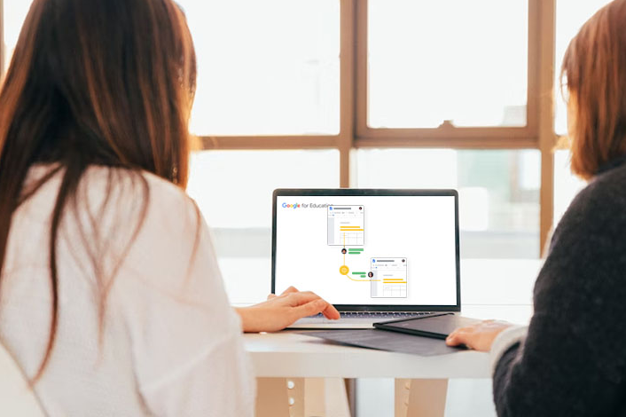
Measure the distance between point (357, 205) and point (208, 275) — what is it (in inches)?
34.5

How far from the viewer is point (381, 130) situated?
104 inches

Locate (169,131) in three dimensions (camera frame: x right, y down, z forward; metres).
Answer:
(-0.18, -0.10, 0.96)

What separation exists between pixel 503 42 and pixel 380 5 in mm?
439

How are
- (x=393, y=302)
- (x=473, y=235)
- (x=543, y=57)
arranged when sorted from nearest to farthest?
(x=393, y=302)
(x=543, y=57)
(x=473, y=235)

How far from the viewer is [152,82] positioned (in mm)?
941

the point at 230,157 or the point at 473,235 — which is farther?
the point at 473,235

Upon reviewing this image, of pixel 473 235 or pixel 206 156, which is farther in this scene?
pixel 473 235

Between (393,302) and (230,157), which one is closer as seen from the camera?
(393,302)

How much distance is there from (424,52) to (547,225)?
2.39ft

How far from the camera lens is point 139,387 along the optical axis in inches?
32.5

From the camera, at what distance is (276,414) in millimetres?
1658

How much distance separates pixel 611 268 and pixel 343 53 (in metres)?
1.87

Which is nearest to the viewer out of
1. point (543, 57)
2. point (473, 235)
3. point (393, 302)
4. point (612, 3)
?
point (612, 3)

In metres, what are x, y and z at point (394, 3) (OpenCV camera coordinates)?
(0.28, -0.71, 2.66)

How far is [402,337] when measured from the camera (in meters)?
1.29

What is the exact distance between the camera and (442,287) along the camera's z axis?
5.43 ft

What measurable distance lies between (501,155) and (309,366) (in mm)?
1687

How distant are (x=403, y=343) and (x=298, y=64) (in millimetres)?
1654

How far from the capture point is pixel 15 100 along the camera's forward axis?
915 millimetres

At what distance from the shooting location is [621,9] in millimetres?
965

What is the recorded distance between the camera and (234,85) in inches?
107

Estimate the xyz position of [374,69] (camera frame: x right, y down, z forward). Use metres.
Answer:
(0.21, -0.48, 2.66)
